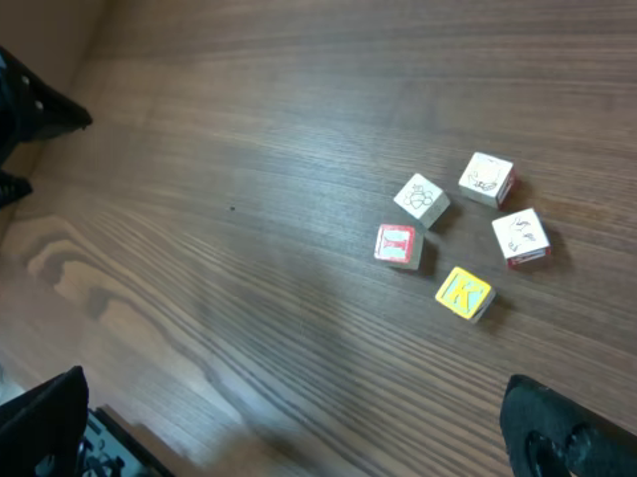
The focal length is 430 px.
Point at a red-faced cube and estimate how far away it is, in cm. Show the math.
Location: (397, 243)
Edges: (377, 242), (421, 249)
Apparent size = √((421 - 377)² + (249 - 242)²) = 45 px
Actual size ≈ 3.5 cm
Depth = focal length × actual size / apparent size = 430 × 3.5 / 45 = 33.4 cm
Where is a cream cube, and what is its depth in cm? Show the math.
Location: (421, 198)
Edges: (406, 185), (439, 214)
Apparent size = √((439 - 406)² + (214 - 185)²) = 44 px
Actual size ≈ 3.6 cm
Depth = focal length × actual size / apparent size = 430 × 3.6 / 44 = 35.2 cm
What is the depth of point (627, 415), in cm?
27.2
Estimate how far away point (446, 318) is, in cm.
34.2
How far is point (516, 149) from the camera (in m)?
0.348
